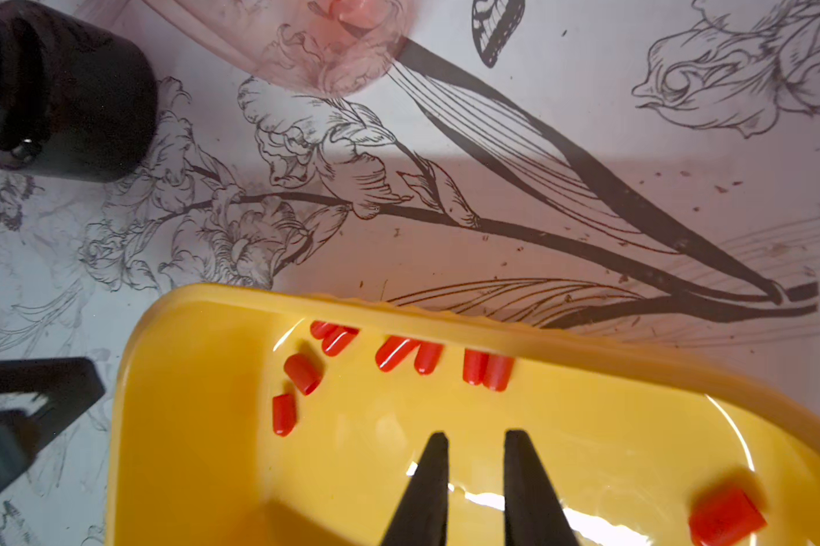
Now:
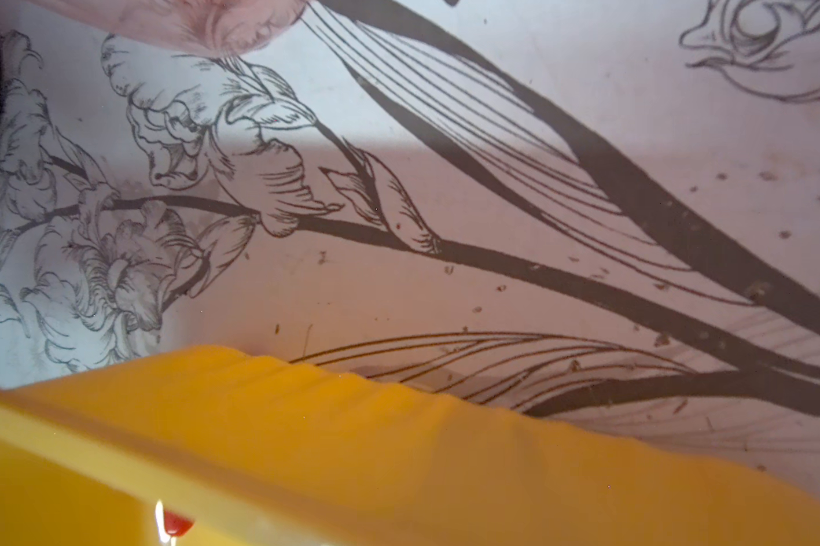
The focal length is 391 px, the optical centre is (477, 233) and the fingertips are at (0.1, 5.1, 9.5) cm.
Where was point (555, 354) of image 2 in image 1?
[555, 291]
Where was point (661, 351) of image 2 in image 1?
[623, 286]
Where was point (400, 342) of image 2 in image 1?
[450, 289]
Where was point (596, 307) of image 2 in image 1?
[582, 259]
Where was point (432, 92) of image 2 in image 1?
[476, 121]
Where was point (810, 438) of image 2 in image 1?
[716, 336]
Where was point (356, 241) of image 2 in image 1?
[421, 220]
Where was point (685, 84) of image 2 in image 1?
[635, 117]
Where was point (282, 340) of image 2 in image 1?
[364, 292]
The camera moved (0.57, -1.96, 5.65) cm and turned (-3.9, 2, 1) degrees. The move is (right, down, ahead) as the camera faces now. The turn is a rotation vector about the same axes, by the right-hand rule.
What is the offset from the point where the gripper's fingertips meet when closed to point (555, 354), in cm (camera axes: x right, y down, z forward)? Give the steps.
In image 1: (555, 291)
Lens distortion: small
Corrected for the turn = (555, 291) rotated by (3.9, -2, -1) degrees = (541, 263)
Disparity in y = 263 - 354 = -91 px
Pixels from centre = 263 - 233 = 30 px
Depth = (focal length * move down - pixels from centre * move ahead) / disparity = (391 * (-1.96) - 30 * 5.65) / (-91) = (-766.36 - 169.5) / (-91) = -935.86 / (-91) = 10.3 cm
Right of the camera ≈ 2.1 cm
Down from the camera ≈ 3.0 cm
From the fingertips = (right, down, depth) - fingertips = (2.1, 3.0, 10.3) - (0.1, 5.1, 9.5) = (2.0, -2.1, 0.8) cm
Would closing now pinch that exact spot? no
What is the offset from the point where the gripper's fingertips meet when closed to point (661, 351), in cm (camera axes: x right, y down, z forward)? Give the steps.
In image 1: (623, 286)
Lens distortion: small
Corrected for the turn = (623, 286) rotated by (3.9, -2, -1) degrees = (607, 256)
Disparity in y = 256 - 351 = -95 px
Pixels from centre = 256 - 233 = 23 px
Depth = (focal length * move down - pixels from centre * move ahead) / disparity = (391 * (-1.96) - 23 * 5.65) / (-95) = (-766.36 - 129.95) / (-95) = -896.31 / (-95) = 9.4 cm
Right of the camera ≈ 4.5 cm
Down from the camera ≈ 2.7 cm
From the fingertips = (right, down, depth) - fingertips = (4.5, 2.7, 9.4) - (0.1, 5.1, 9.5) = (4.4, -2.4, -0.1) cm
Would closing now pinch that exact spot? no
